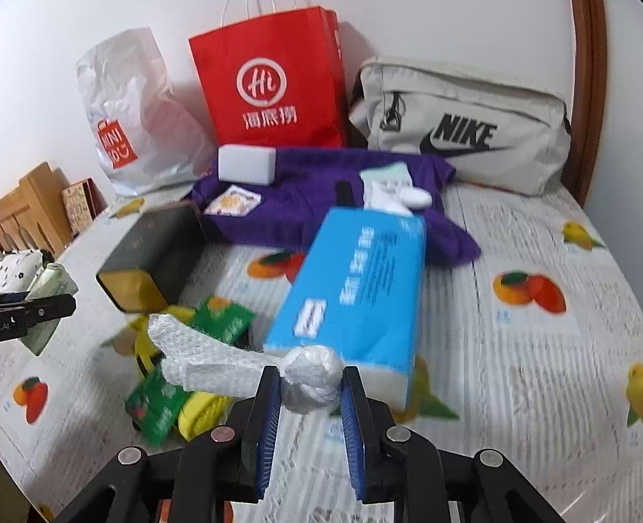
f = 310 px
Now determine: the blue tissue box at x=354, y=287 or the crumpled white tissue at x=305, y=375, which is farther from the camera? Tell me briefly. The blue tissue box, I'd say.
From the camera's point of view, which is nearer: the surface at x=136, y=78 or the surface at x=135, y=178? Tell me briefly. That would be the surface at x=136, y=78.
Out of the surface at x=190, y=125 and the surface at x=287, y=471, which one is the farther away? Tell me briefly. The surface at x=190, y=125 is deeper.
The surface at x=399, y=83 further away than the surface at x=98, y=418? Return a boolean. true
what's the real distance the blue tissue box at x=354, y=287 to the crumpled white tissue at x=305, y=375
In cm, please. Tell me briefly. Approximately 9.7 centimeters.
Tell me the distance between the camera and the surface at x=418, y=86. In cm, please. Tell me briefly. About 38.7 centimeters.
Estimate the true distance between the surface at x=399, y=83 and the surface at x=98, y=418. In cm, please. Tell me briefly. The distance is about 55.0 centimeters.
